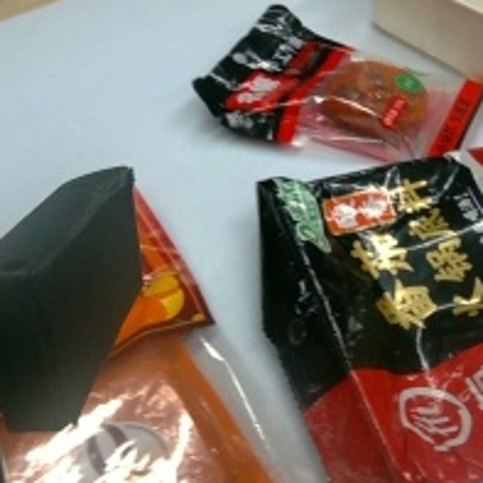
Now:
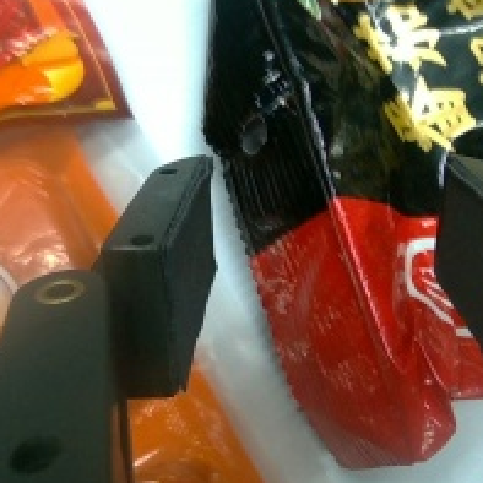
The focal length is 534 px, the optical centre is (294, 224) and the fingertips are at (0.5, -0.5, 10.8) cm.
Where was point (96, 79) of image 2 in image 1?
[191, 301]
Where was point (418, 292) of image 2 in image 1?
[409, 424]
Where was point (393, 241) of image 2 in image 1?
[390, 392]
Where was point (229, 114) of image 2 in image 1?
[279, 318]
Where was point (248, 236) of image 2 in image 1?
[300, 397]
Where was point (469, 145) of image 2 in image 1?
[435, 323]
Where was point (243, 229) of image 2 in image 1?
[296, 392]
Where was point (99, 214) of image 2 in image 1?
[204, 390]
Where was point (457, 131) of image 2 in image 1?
[425, 313]
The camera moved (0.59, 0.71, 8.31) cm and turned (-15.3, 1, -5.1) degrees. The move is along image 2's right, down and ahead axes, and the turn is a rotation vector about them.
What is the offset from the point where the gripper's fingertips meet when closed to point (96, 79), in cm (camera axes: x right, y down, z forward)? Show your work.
Match in image 1: (191, 301)
Lens distortion: small
Without the rotation = (191, 301) rotated by (15.3, -1, 5.1) degrees = (181, 148)
Shift in x = 181 - 96 = 85 px
Pixels from centre = 181 - 294 = -113 px
Depth = (focal length * move right - pixels from centre * move ahead) / shift = (534 * 0.59 - (-113) * 8.31) / 85 = (315.06 - (-939.03)) / 85 = 1254.09 / 85 = 14.8 cm
Right of the camera = (x - centre x) * depth / focal length = (96 - 294) * 14.8 / 534 = -5.5 cm
Down from the camera = (y - centre y) * depth / focal length = (79 - 224) * 14.8 / 534 = -4.0 cm
From the fingertips = (right, down, depth) - fingertips = (-5.5, -4.0, 14.8) - (0.5, -0.5, 10.8) = (-6.0, -3.5, 4.0) cm
Would closing now pinch that exact spot? no
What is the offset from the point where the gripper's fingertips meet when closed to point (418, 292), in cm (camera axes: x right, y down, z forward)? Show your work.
Match in image 1: (409, 424)
Lens distortion: small
Without the rotation = (409, 424) rotated by (15.3, -1, 5.1) degrees = (382, 281)
Shift in x = 382 - 418 = -36 px
Pixels from centre = 382 - 294 = 88 px
Depth = (focal length * move right - pixels from centre * move ahead) / shift = (534 * 0.59 - 88 * 8.31) / (-36) = (315.06 - 731.28) / (-36) = -416.22 / (-36) = 11.6 cm
Right of the camera = (x - centre x) * depth / focal length = (418 - 294) * 11.6 / 534 = 2.7 cm
Down from the camera = (y - centre y) * depth / focal length = (292 - 224) * 11.6 / 534 = 1.5 cm
From the fingertips = (right, down, depth) - fingertips = (2.7, 1.5, 11.6) - (0.5, -0.5, 10.8) = (2.2, 2.0, 0.8) cm
Would closing now pinch that exact spot? no
